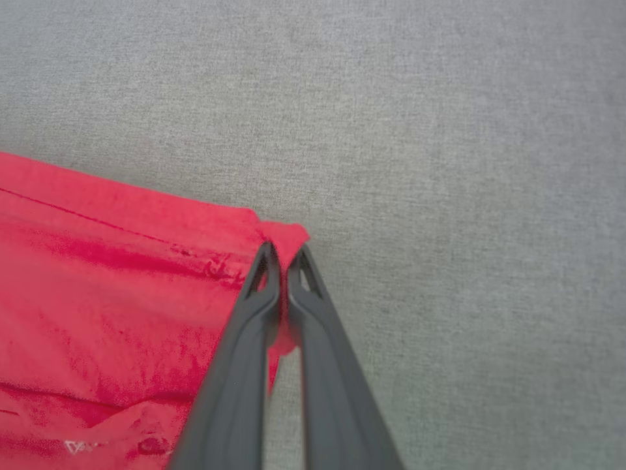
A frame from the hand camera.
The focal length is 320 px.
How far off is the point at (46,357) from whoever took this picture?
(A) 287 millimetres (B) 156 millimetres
B
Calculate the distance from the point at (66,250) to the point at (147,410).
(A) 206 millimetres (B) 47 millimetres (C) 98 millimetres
C
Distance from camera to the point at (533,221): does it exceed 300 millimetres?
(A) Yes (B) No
B
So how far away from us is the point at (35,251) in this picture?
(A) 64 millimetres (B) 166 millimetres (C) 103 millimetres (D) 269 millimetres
B
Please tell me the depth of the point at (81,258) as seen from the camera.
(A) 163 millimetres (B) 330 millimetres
A
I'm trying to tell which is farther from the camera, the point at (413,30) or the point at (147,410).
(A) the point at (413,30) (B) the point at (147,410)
A
